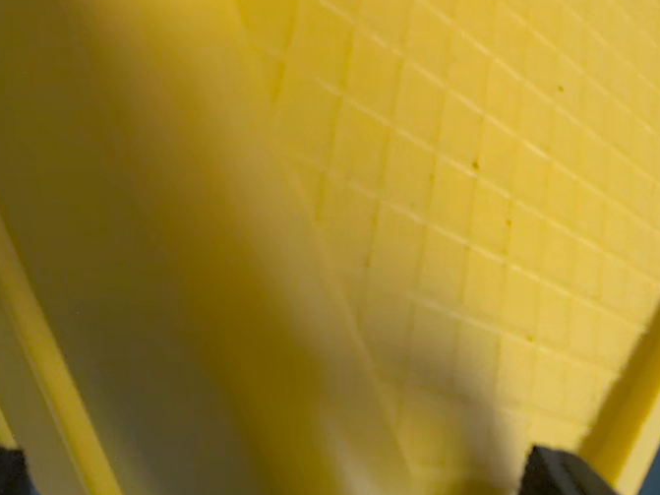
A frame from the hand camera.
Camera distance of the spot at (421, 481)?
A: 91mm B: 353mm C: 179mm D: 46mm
A
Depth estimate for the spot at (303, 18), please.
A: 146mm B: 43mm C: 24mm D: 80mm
D
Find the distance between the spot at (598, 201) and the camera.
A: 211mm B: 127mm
B
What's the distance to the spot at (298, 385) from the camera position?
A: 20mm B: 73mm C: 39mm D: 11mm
B
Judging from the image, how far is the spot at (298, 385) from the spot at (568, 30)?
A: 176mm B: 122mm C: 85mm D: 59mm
C
